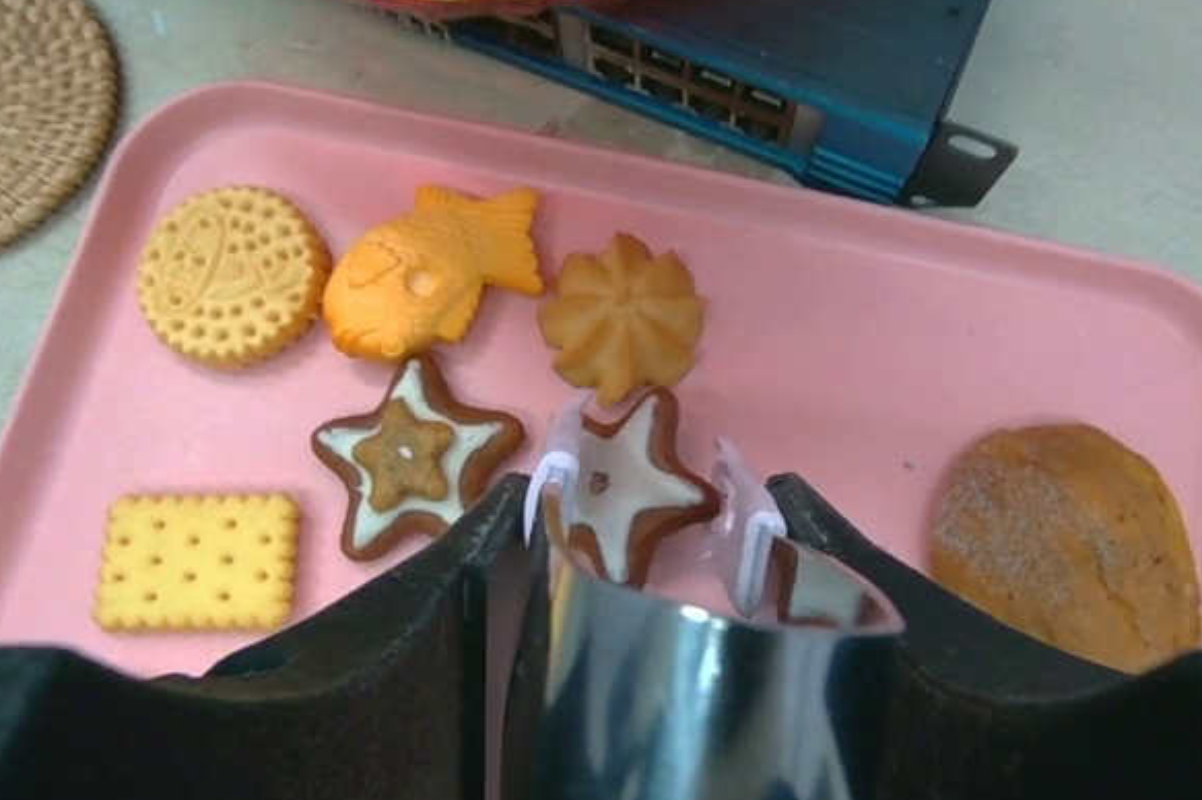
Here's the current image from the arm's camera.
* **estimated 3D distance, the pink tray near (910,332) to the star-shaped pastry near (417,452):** 13.0cm
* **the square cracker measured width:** 3.2cm
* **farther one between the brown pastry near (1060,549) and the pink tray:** the pink tray
